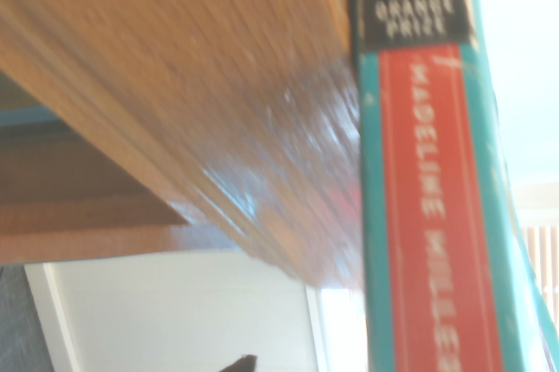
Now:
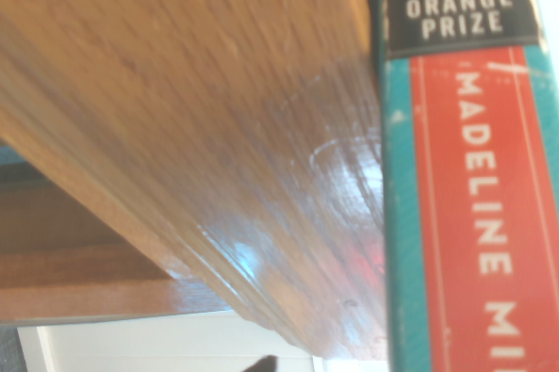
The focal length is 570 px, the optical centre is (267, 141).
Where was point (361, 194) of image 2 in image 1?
[348, 159]
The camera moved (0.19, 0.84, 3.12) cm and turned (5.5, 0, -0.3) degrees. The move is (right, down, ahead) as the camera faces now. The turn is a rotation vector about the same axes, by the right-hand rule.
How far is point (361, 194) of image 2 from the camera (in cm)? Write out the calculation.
Match in image 1: (348, 159)
Lens distortion: small
Without the rotation = (348, 159) rotated by (-5.5, 0, 0.3) degrees = (348, 215)
Disparity in y = 215 − 194 = 21 px
Pixels from centre = 215 − 141 = 74 px
Depth = (focal length × move down − pixels from centre × move ahead) ÷ disparity = (570 × 0.84 − 74 × 3.12) ÷ 21 = (478.8 − 230.88) ÷ 21 = 247.92 ÷ 21 = 11.8 cm
